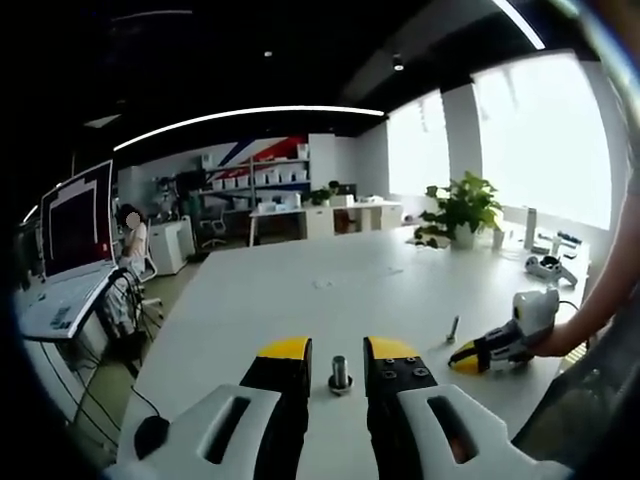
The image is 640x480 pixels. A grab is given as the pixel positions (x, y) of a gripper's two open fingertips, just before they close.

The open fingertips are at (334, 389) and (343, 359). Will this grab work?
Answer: Yes

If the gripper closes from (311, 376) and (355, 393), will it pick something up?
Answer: No

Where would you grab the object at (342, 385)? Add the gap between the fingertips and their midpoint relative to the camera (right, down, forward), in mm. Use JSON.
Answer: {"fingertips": [[325, 375], [355, 373]], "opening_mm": 40, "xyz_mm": [9, 174, 246]}

